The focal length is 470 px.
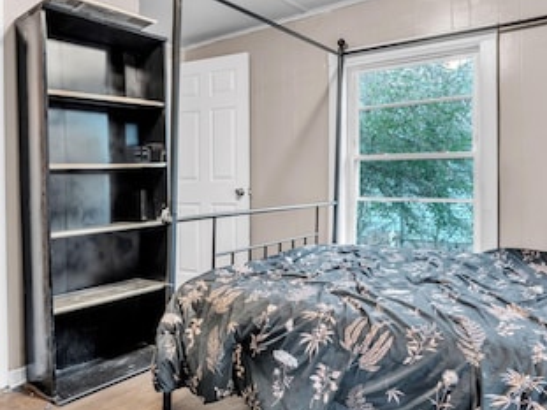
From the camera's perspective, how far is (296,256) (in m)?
2.39

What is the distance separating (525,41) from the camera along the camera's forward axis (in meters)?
2.73

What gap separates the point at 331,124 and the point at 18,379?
8.41ft

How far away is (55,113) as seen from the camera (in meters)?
2.59

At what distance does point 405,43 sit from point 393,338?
2214mm

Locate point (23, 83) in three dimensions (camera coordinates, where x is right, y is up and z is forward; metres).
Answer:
(-1.35, 0.66, 2.37)

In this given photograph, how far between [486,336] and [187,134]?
2952 millimetres

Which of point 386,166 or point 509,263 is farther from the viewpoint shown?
point 386,166

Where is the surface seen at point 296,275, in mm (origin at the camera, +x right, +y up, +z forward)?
(86, -285, 1966)

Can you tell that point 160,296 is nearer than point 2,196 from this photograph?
No

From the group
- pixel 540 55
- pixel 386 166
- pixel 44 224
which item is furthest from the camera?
pixel 386 166

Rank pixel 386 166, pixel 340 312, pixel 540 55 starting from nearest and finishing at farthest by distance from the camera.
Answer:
1. pixel 340 312
2. pixel 540 55
3. pixel 386 166

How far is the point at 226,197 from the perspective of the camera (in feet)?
12.0

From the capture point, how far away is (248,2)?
3318 mm

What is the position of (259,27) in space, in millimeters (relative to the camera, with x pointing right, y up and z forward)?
(-128, 1472, 3748)

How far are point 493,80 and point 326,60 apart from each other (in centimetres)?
115

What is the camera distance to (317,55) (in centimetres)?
349

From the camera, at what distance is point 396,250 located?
259 cm

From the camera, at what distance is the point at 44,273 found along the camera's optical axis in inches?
90.6

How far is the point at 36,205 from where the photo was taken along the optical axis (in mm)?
2346

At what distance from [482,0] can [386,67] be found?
703 millimetres

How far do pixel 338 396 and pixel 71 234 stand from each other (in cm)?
160

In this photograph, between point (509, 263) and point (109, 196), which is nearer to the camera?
point (509, 263)
